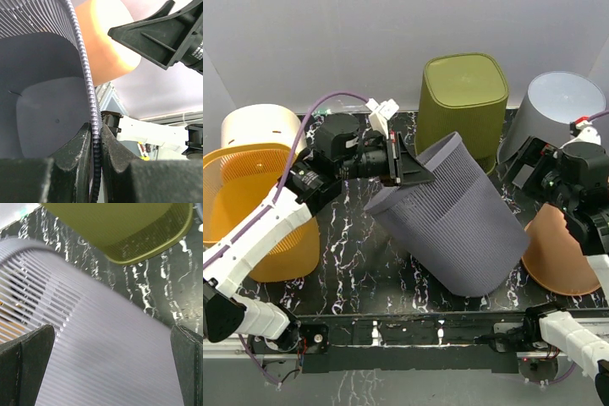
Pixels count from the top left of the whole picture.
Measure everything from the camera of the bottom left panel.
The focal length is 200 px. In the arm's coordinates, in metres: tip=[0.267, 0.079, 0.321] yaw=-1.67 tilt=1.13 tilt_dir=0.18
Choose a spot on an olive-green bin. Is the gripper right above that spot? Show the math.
Olive-green bin: pixel (120, 221)
Spot straight below the gripper: (162, 333)
Error right in the picture ≈ -0.079 m
Error up in the picture ≈ 0.202 m
Picture right, in the arm's axes = (cos(yaw), sin(yaw)) = (cos(-1.67), sin(-1.67)) = (-0.099, -0.995)
Picture up, in the arm's axes = (-sin(yaw), cos(yaw)) = (0.995, -0.099)
Move = error right × picture right + error up × picture up = -0.079 × (-0.099, -0.995) + 0.202 × (0.995, -0.099) = (0.209, 0.059) m
Target = tip + move = (0.267, 0.079) + (0.209, 0.059) = (0.476, 0.138) m
Distance to move = √(0.209² + 0.059²) = 0.217 m
Lined up (within 0.02 m)? 0.217 ≥ 0.02, so no
